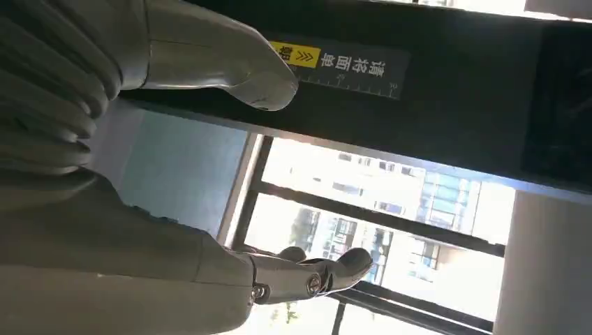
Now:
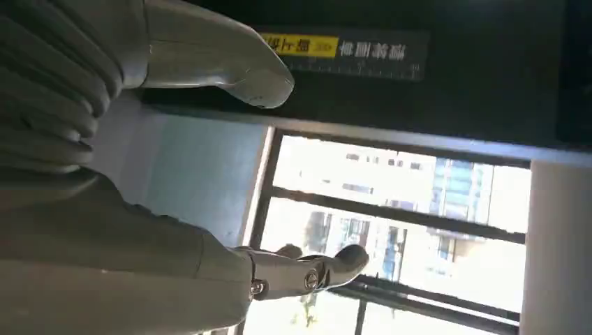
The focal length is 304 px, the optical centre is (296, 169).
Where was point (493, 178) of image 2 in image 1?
[480, 188]
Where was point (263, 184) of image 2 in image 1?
[252, 180]
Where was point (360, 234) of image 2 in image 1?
[347, 234]
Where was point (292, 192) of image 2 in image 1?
[281, 189]
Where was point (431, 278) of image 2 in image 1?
[414, 283]
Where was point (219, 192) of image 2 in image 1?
[200, 189]
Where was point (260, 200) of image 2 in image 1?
[247, 197]
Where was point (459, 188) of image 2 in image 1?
[447, 196]
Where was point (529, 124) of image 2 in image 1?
[499, 153]
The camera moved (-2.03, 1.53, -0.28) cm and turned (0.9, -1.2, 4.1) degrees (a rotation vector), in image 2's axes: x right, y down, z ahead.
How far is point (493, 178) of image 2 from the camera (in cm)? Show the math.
Same point in image 1: (480, 188)
Lens distortion: small
With the camera's turn undone = (480, 188) rotated by (-0.9, 1.2, -4.1) degrees = (490, 179)
Disparity in x = 490 - 493 = -3 px, too small to triangulate
Estimated depth ≈ 225.1 cm
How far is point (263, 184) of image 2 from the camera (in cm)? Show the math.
Same point in image 1: (252, 180)
Lens distortion: small
With the camera's turn undone = (252, 180) rotated by (-0.9, 1.2, -4.1) degrees = (260, 188)
Disparity in y = 188 - 184 = 4 px, too small to triangulate
Estimated depth ≈ 261.2 cm
